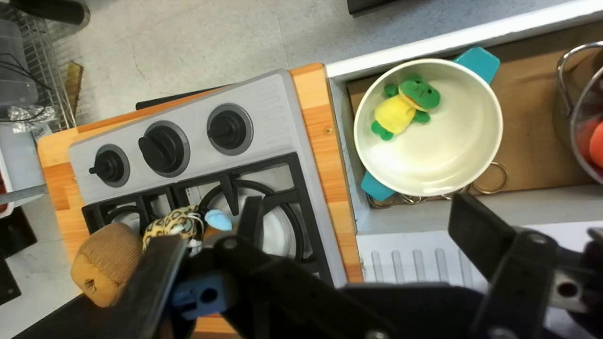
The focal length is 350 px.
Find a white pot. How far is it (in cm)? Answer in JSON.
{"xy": [438, 160], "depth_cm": 36.0}
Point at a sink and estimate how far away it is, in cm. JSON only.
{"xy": [401, 219], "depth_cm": 34.1}
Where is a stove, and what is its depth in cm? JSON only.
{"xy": [270, 108], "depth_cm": 31.3}
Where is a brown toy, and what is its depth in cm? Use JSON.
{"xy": [110, 261], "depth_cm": 32.1}
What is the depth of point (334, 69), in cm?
31.3
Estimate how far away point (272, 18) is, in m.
0.916
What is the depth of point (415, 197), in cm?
37.4
